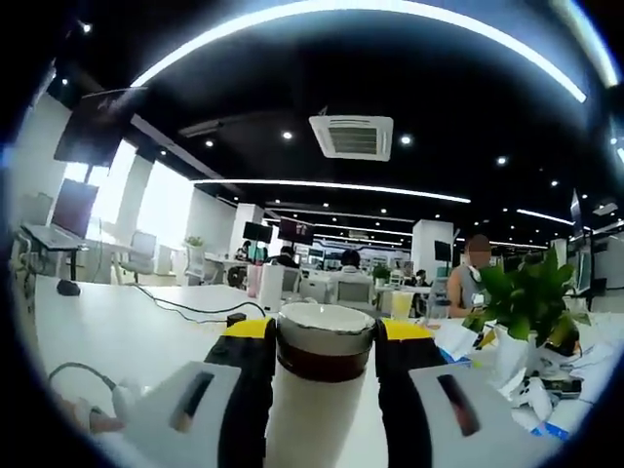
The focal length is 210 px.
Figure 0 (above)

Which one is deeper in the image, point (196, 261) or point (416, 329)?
point (196, 261)
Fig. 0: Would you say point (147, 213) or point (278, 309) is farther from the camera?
point (147, 213)
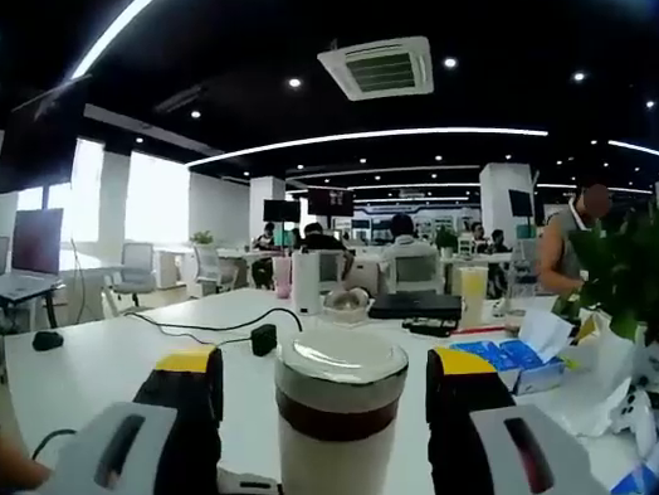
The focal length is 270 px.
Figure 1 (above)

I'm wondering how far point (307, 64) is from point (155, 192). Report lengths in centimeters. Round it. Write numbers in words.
three hundred eighty-two centimetres
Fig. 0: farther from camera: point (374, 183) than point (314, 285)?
yep
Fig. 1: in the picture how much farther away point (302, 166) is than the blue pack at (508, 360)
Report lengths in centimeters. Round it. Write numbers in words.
five hundred sixty-nine centimetres
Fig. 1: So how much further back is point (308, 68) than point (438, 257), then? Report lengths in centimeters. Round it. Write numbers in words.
thirty-seven centimetres
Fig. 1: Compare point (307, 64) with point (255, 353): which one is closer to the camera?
point (255, 353)
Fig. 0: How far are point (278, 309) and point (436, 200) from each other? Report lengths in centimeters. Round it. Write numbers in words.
four hundred ninety-two centimetres
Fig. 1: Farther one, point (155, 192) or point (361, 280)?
point (155, 192)
